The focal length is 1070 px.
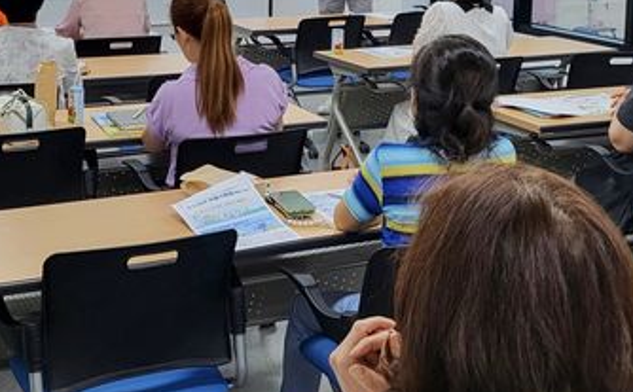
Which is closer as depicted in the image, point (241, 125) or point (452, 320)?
point (452, 320)

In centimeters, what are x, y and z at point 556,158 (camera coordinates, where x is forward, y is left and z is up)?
(439, -97, 16)

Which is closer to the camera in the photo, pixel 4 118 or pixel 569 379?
pixel 569 379

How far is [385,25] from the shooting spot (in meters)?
7.12

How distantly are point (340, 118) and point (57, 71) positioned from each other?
2.32m

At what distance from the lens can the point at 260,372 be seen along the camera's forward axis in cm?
382

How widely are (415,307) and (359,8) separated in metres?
7.03

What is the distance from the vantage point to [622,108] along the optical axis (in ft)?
12.4

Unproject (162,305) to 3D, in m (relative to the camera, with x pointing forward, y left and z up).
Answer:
(2.41, 0.34, -0.24)

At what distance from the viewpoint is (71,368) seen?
7.74 feet

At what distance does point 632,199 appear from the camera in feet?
12.3

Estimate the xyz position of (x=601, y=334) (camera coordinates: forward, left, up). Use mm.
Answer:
(1042, -270, -130)

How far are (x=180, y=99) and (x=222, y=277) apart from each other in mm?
1128

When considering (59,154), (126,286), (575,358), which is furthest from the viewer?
(59,154)

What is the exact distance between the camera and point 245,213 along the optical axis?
286 centimetres

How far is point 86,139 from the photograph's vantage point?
3634 millimetres

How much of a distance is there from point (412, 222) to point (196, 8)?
4.01 ft

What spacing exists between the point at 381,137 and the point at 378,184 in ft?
15.7

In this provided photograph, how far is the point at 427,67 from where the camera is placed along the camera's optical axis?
8.31 feet

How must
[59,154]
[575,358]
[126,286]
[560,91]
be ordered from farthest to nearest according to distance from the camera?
1. [560,91]
2. [59,154]
3. [126,286]
4. [575,358]

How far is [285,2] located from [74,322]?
723cm

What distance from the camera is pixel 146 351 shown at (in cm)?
243

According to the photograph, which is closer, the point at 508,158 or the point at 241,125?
the point at 508,158
